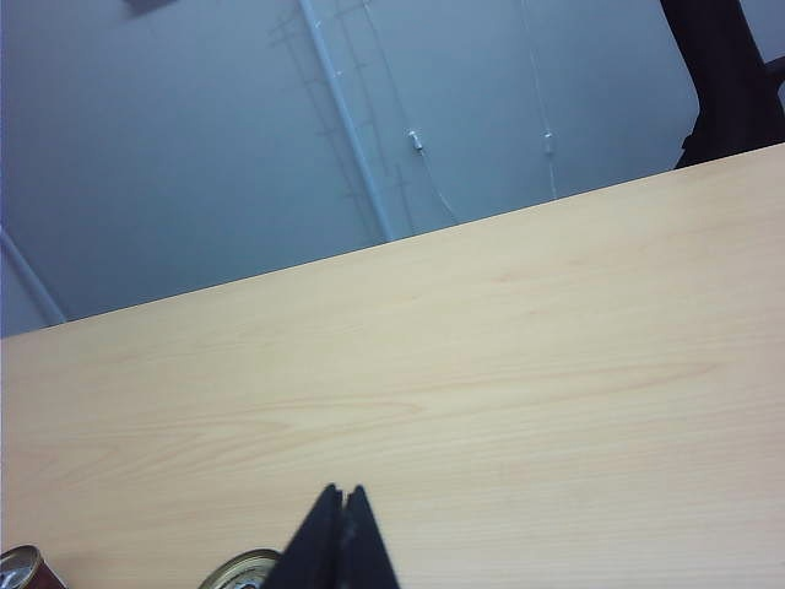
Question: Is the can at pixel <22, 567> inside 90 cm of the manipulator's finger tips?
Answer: Yes

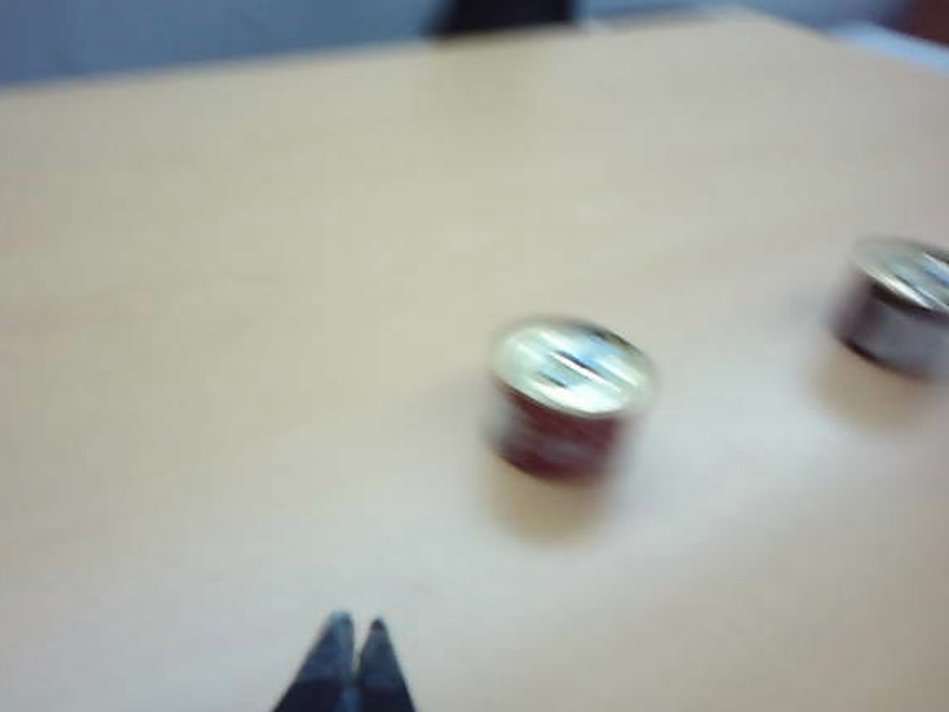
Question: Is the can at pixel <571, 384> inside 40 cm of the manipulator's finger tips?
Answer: Yes

